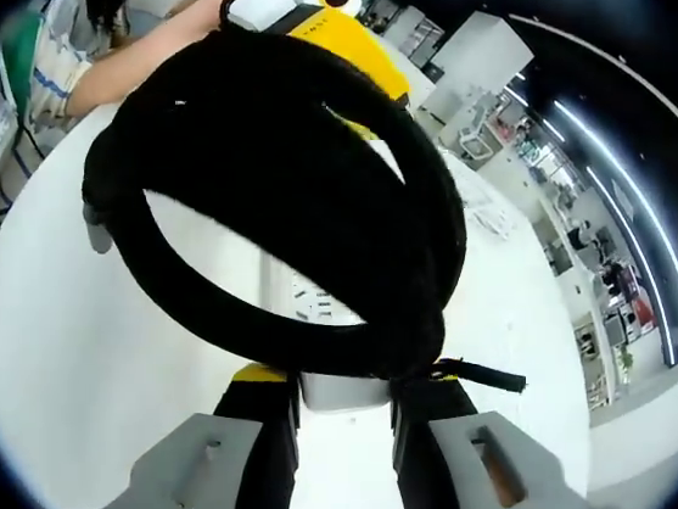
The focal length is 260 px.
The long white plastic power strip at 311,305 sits 18 centimetres from the camera.
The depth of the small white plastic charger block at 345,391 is 9 centimetres.
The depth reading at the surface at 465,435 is 5 centimetres.
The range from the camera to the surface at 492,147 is 250 centimetres.
